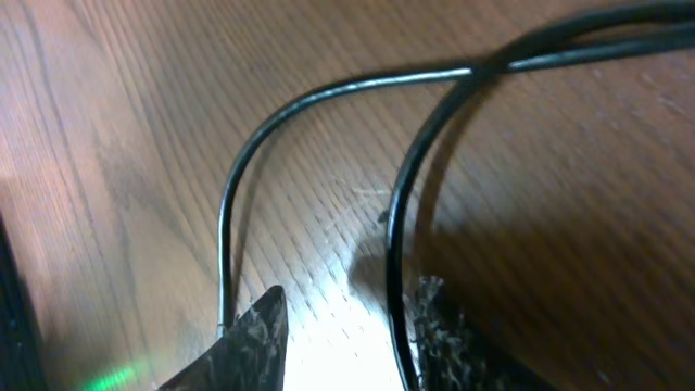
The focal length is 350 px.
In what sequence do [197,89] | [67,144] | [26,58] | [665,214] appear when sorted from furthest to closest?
[26,58] → [67,144] → [197,89] → [665,214]

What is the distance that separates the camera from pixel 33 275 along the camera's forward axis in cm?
25.4

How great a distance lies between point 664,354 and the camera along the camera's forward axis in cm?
7.0

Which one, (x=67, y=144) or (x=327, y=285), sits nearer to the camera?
(x=327, y=285)

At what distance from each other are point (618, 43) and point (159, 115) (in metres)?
0.17

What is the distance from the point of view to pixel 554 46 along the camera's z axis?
77 mm

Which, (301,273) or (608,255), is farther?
(301,273)

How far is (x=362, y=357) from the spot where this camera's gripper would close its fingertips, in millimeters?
21

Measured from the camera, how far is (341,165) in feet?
0.36

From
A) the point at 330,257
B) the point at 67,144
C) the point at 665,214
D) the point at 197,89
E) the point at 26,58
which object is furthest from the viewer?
the point at 26,58

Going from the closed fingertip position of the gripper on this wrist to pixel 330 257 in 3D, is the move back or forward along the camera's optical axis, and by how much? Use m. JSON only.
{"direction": "forward", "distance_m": 0.018}

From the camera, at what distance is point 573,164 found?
77mm

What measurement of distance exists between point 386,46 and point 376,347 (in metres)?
0.09

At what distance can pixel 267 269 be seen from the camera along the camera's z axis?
0.418ft

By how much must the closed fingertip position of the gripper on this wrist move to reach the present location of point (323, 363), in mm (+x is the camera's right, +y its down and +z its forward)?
(-7, 21, 21)

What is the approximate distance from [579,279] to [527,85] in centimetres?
4.5

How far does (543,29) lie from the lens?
0.259 ft

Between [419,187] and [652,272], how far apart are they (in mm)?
52

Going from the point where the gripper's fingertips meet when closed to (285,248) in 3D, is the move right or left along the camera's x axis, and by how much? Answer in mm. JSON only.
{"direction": "left", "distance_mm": 20}

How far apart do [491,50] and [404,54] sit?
0.02 meters

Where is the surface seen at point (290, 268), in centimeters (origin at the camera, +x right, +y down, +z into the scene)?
(-1.9, 2.6, 12.2)

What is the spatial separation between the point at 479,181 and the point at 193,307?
0.422 feet

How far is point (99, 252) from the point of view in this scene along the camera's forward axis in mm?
197

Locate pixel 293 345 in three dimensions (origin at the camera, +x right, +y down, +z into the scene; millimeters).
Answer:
(-18, 53, 122)

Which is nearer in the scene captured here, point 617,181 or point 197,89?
point 617,181

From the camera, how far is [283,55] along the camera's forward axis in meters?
0.12

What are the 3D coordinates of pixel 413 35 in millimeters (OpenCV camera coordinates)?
(19, -43, 96)
